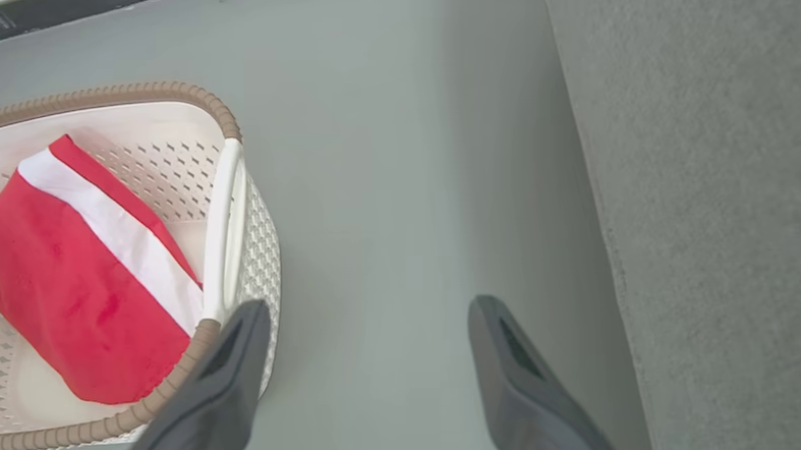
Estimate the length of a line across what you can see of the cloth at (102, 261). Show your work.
True span ≈ 14.9 cm
Edges: (22, 335), (154, 214)
Apparent span = √((154 - 22)² + (335 - 214)²) = 179 px
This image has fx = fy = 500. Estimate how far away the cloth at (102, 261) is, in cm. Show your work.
Depth = focal length × true span / apparent span = 500 × 14.9 / 179 = 41.6 cm
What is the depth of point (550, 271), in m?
0.389
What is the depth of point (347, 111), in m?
0.497
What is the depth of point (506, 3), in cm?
50.6
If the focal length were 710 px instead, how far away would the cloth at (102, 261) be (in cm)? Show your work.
Depth = focal length × true span / apparent span = 710 × 14.9 / 179 = 59.1 cm
